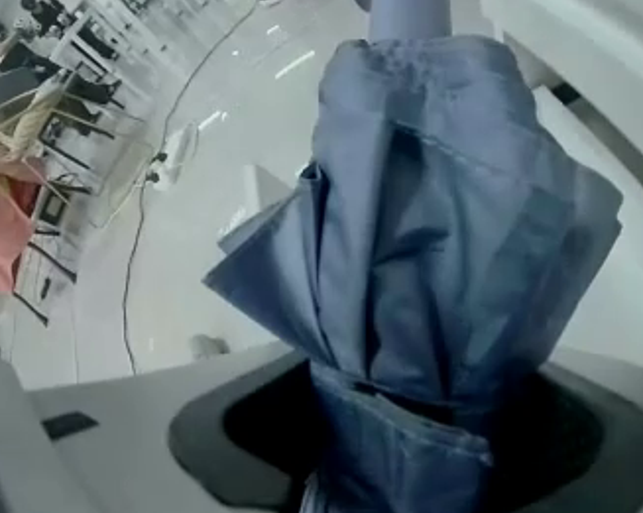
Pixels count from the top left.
Question: Could you figure out which of point column 301, row 337 and point column 236, row 109 is farther away?
Answer: Point column 236, row 109

Question: Find the real distance, not the image one, between point column 225, row 38 and point column 341, row 2. (Unit: cm) No need to be exact. Don't use digits.
Answer: Seventy-five centimetres

Question: need distance point column 236, row 109 to point column 162, row 101
(Unit: cm) No need to be exact. Don't use digits.
Answer: Eighty-one centimetres

Question: Find the depth of point column 225, row 38. (Unit: cm) No need to be exact. Don't use digits.
Answer: One hundred thirty-three centimetres

